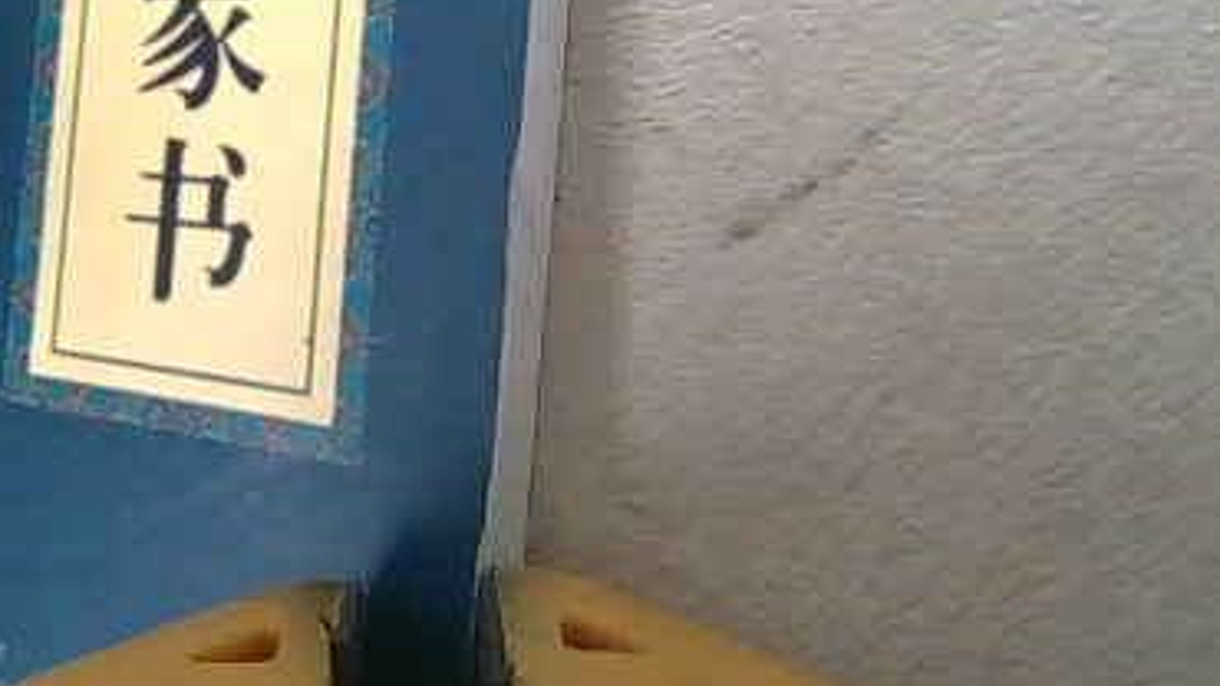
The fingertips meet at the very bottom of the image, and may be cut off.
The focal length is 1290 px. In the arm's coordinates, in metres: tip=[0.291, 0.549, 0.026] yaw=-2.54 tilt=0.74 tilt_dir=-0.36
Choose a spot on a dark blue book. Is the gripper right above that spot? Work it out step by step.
Dark blue book: pixel (1, 189)
Spot straight below the gripper: (441, 660)
Offset right in the image ≈ -0.035 m
Offset up in the image ≈ 0.035 m
Image right, in the arm's axes = (cos(yaw), sin(yaw)) = (cos(-2.54), sin(-2.54)) = (-0.824, -0.566)
Image up, in the arm's axes = (-sin(yaw), cos(yaw)) = (0.566, -0.824)
Move = offset right · image right + offset up · image up = -0.035 · (-0.824, -0.566) + 0.035 · (0.566, -0.824) = (0.049, -0.009) m
New position = tip + move = (0.291, 0.549) + (0.049, -0.009) = (0.340, 0.540) m
Length of the move = √(0.049² + (-0.009)²) = 0.050 m
Lined up (within 0.02 m)? 0.050 ≥ 0.02, so no
